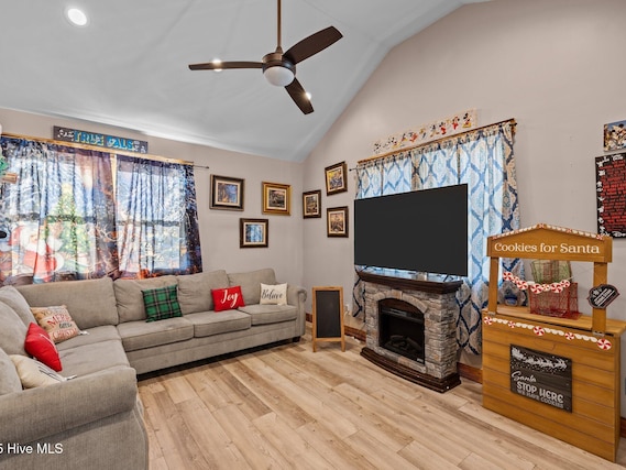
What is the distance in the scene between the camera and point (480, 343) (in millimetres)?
2820

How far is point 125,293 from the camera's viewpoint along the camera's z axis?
3.43 m

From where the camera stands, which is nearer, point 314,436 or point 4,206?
point 314,436

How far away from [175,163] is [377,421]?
149 inches

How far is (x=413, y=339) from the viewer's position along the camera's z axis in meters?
3.23

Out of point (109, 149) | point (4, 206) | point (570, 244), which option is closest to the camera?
point (570, 244)

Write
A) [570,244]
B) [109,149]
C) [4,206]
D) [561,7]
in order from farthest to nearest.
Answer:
1. [109,149]
2. [4,206]
3. [561,7]
4. [570,244]

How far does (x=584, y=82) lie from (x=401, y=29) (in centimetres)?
193

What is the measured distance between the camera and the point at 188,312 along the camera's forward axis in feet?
12.2

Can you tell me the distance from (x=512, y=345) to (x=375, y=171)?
93.1 inches

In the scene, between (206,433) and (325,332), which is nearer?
(206,433)

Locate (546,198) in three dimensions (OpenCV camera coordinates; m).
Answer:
(1.94, -0.30, 2.50)

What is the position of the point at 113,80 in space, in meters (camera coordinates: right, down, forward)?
(-2.08, -1.61, 3.18)

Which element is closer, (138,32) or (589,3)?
(589,3)

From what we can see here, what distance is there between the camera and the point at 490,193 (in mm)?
2780

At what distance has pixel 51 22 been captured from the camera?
2.57m

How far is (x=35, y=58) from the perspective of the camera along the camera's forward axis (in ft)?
9.23

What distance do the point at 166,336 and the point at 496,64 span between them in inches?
162

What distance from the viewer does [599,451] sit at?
75.1 inches

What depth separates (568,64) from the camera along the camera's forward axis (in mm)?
2382

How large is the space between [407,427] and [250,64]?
2880 mm

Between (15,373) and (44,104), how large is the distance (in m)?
3.04

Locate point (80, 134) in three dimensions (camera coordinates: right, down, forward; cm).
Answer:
(-267, -115, 349)
